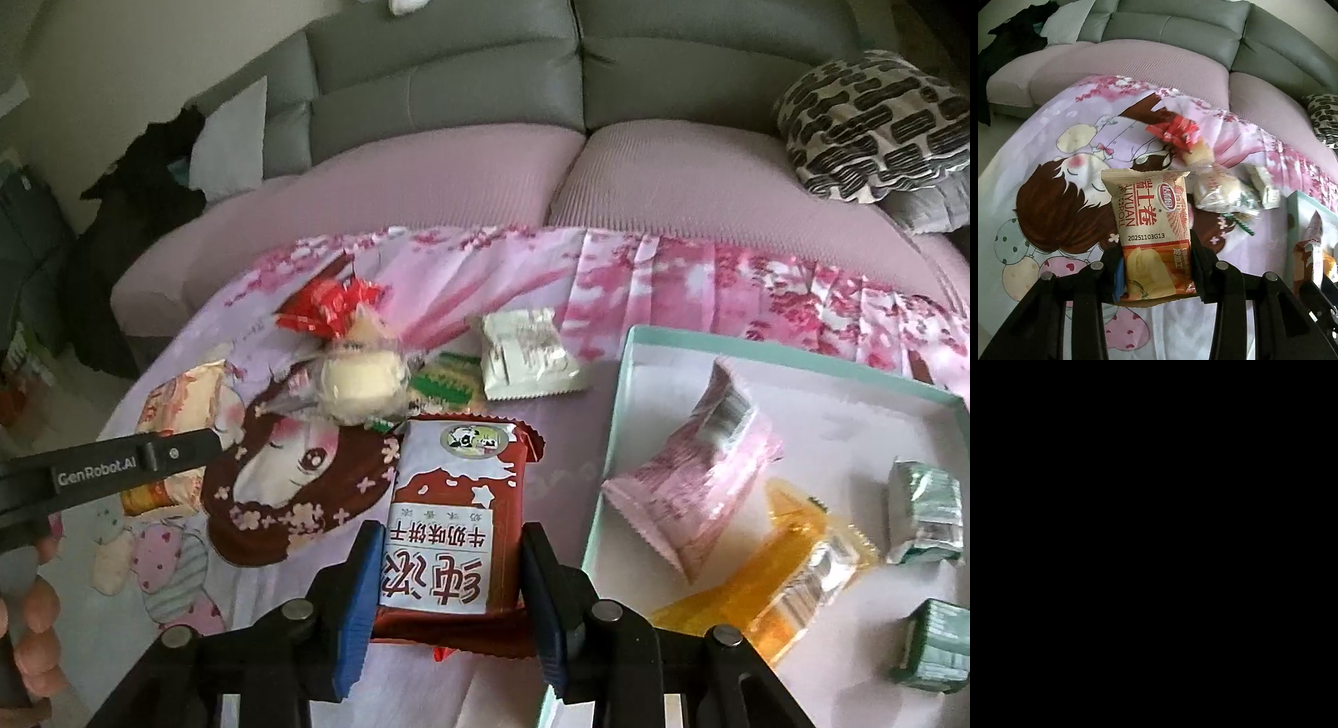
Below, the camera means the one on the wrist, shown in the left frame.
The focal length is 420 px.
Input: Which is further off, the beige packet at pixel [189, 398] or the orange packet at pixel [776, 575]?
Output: The beige packet.
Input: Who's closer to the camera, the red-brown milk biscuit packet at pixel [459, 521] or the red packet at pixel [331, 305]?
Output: The red-brown milk biscuit packet.
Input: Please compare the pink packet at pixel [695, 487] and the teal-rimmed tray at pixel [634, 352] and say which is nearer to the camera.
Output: The pink packet.
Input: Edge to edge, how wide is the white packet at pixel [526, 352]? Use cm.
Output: 5.3 centimeters.
